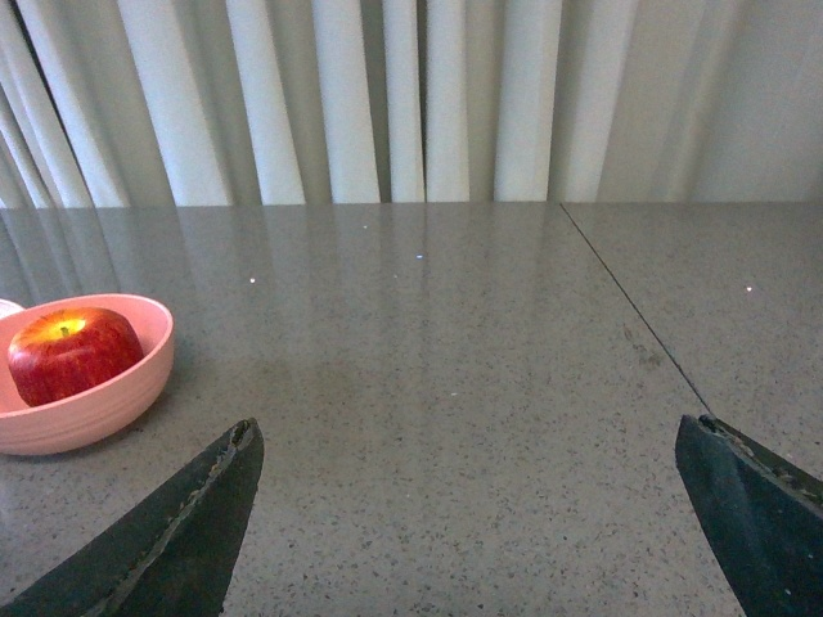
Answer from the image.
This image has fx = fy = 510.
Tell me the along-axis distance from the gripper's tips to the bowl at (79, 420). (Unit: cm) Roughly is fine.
around 14 centimeters
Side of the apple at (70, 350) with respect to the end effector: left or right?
left
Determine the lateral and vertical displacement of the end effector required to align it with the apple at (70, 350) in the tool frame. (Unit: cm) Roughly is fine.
22 centimeters to the left, 10 centimeters down
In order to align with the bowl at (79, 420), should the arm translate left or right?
left
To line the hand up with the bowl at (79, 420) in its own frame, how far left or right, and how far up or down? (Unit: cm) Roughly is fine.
19 centimeters to the left, 12 centimeters down
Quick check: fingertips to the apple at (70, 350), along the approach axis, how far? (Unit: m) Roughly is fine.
around 0.18 meters
